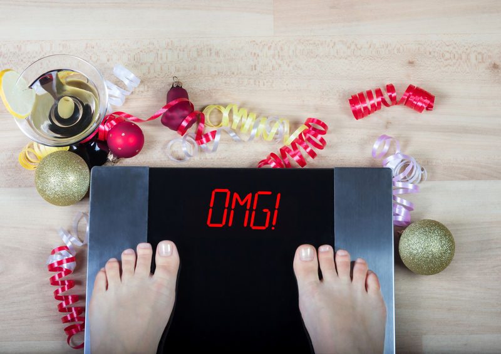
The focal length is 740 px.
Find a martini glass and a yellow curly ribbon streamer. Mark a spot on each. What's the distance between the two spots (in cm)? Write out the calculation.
Martini glass: at (63, 100), depth ≈ 77.7 cm
Yellow curly ribbon streamer: at (250, 123), depth ≈ 79.6 cm
Offset in the image plane ≈ 19.7 cm
Depth offset = 79.6 - 77.7 = 1.9 cm
Total distance = sqrt(offset in the image plane^2 + depth offset^2) = sqrt(19.7^2 + 1.9^2) = 19.8 cm
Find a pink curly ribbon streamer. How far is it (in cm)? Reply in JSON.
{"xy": [63, 270], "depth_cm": 78.1}
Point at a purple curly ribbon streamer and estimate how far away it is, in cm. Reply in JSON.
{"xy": [401, 177], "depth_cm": 79.4}
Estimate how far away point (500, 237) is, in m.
0.80
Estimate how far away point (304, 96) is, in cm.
81.0
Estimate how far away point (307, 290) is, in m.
0.78
